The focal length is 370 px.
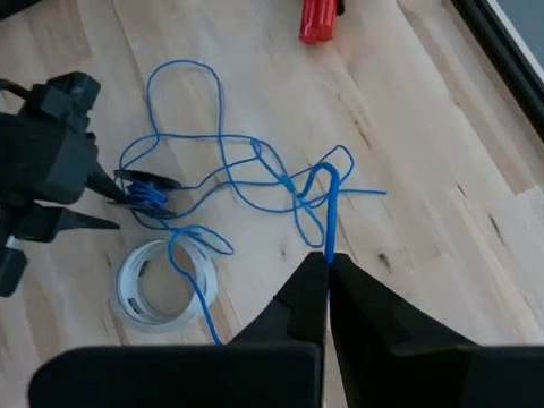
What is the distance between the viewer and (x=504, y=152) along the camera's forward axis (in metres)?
0.37

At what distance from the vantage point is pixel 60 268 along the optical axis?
41.9 cm

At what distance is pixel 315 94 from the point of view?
1.349 feet

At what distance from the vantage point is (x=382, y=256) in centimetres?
36.8

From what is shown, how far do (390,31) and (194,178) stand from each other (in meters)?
0.28

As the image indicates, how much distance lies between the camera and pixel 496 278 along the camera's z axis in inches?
13.69

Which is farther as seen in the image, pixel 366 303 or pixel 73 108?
pixel 73 108

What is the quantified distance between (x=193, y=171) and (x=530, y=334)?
382 mm

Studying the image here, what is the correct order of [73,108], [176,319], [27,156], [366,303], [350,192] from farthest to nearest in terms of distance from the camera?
1. [350,192]
2. [176,319]
3. [73,108]
4. [27,156]
5. [366,303]

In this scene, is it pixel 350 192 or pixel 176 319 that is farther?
pixel 350 192

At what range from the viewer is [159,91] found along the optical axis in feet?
1.45

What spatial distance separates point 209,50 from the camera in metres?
0.44

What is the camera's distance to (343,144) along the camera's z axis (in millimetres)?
396

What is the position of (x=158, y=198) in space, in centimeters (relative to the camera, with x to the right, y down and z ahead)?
(-11.4, -0.5, 37.6)

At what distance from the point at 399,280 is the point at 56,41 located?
0.51m

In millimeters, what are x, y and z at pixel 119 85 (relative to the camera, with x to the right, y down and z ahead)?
(-183, -143, 451)

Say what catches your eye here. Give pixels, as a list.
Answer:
- blue cord (254, 170)

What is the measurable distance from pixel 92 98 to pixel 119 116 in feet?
0.45
